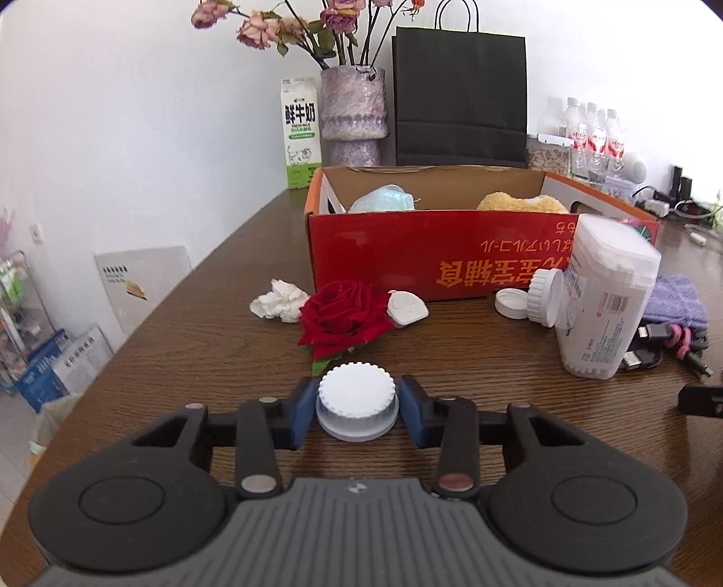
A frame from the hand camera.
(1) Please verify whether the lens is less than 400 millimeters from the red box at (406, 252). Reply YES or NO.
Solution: YES
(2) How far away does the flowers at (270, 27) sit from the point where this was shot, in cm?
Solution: 39.7 centimeters
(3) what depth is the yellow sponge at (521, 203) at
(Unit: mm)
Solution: 303 millimeters
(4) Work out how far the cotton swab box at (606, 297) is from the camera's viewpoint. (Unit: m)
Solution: 0.135 meters
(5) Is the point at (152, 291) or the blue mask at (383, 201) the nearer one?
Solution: the blue mask at (383, 201)
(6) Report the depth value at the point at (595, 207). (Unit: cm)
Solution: 31.8 centimeters
